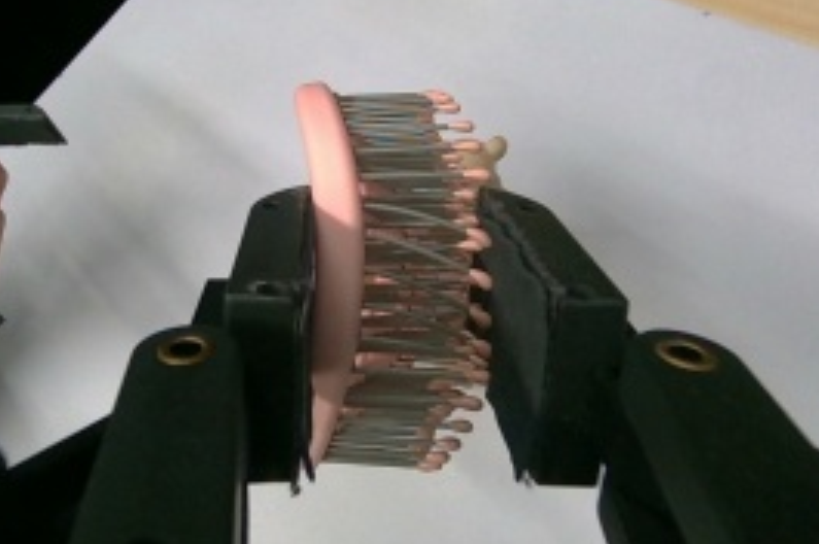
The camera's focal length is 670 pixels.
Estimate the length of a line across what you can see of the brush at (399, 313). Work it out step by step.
Physical size ≈ 7.3 cm
Edge pixels: (390, 93), (406, 464)
Size in pixels = √((406 − 390)² + (464 − 93)²) = 371 px
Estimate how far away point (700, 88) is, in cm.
33.8
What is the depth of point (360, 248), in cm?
9.5
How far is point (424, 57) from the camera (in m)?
0.415
